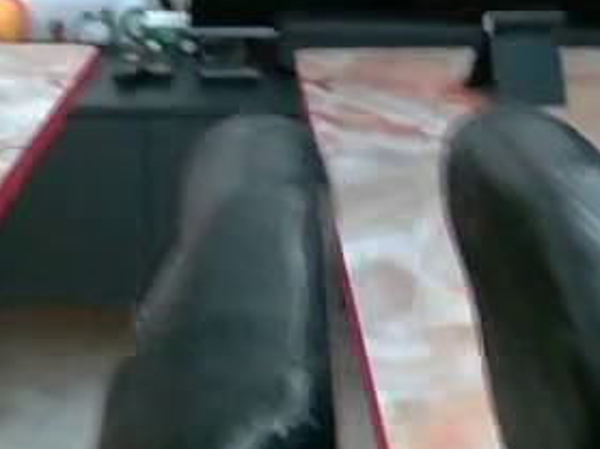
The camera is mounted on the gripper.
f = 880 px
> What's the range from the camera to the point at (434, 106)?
About 29.5in from the camera.
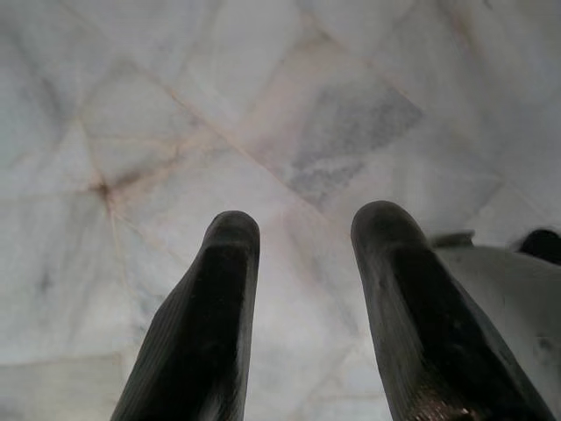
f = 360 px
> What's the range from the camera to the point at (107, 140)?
About 25.6in from the camera.
